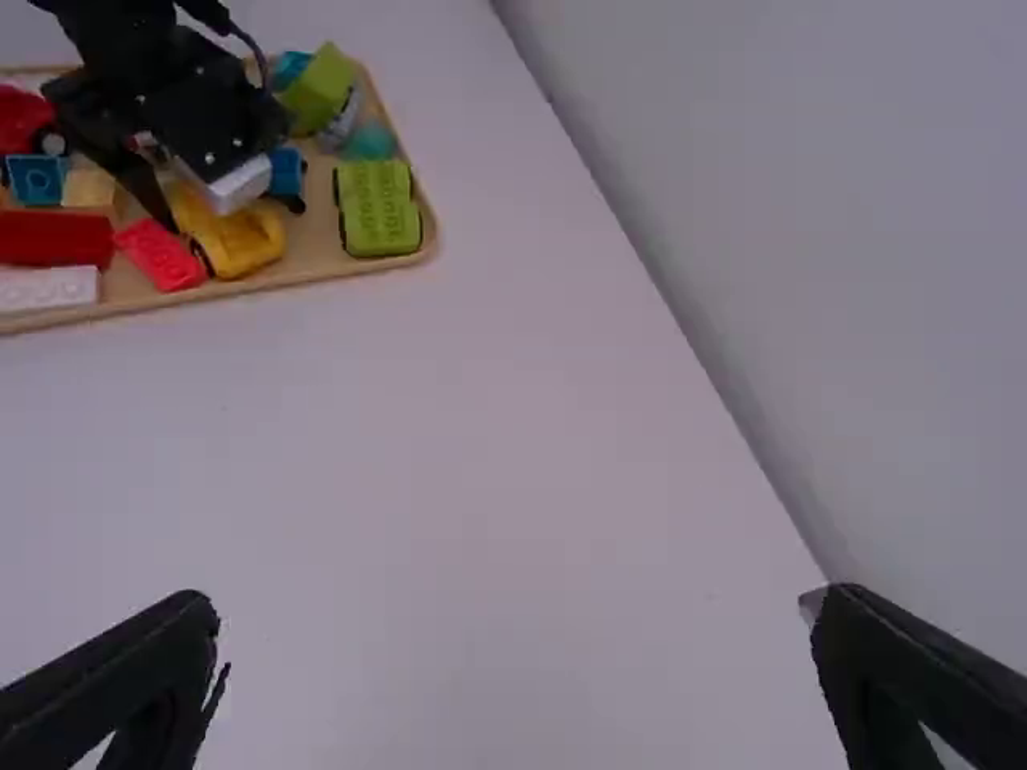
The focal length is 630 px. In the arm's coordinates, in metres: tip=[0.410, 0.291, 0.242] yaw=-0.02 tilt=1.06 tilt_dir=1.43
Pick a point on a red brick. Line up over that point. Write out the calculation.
Red brick: pixel (158, 252)
Going straight down, the gripper lands at: (412, 757)
Gap right in the picture ~ -0.204 m
Gap up in the picture ~ 0.301 m
Picture right, in the arm's axes = (cos(yaw), sin(yaw)) = (cos(-0.02), sin(-0.02)) = (1.000, -0.020)
Picture up, in the arm's axes = (-sin(yaw), cos(yaw)) = (0.020, 1.000)
Move = gap right * picture right + gap up * picture up = -0.204 * (1.000, -0.020) + 0.301 * (0.020, 1.000) = (-0.198, 0.305) m
Goal = tip + move = (0.410, 0.291) + (-0.198, 0.305) = (0.212, 0.596) m
Length of the move = sqrt((-0.198)**2 + 0.305**2) = 0.364 m
Lined up before moving (within 0.02 m)? 0.364 >= 0.02, so no
